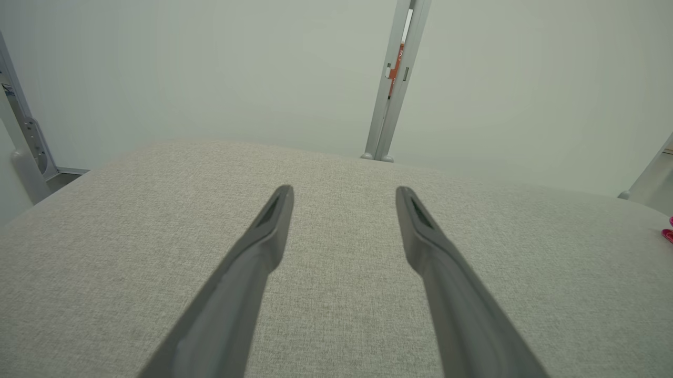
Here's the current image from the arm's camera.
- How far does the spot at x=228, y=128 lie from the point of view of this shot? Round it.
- Approximately 75 centimeters
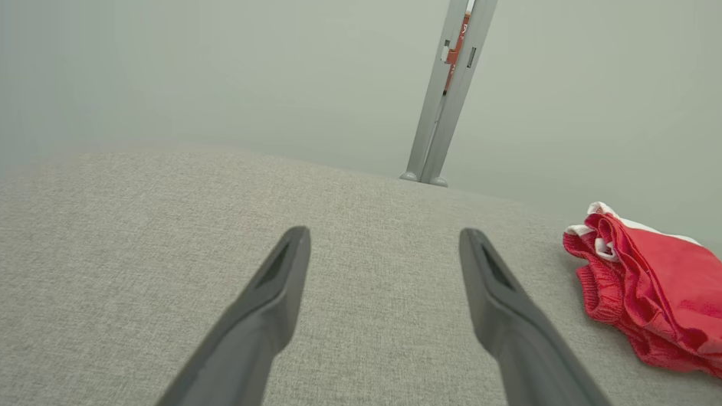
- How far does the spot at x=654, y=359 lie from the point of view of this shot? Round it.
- Approximately 24 centimeters
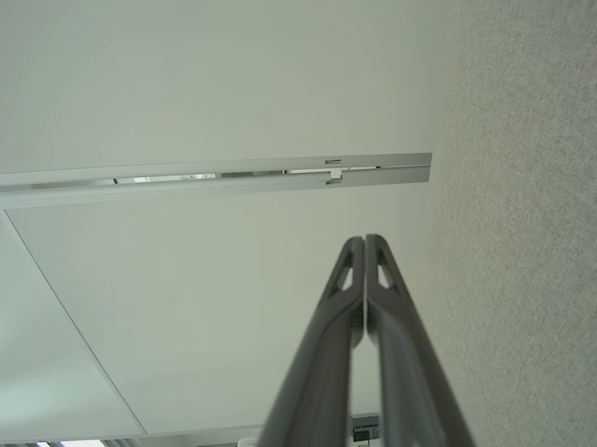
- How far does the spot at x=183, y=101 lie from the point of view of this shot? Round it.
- Approximately 73 centimeters
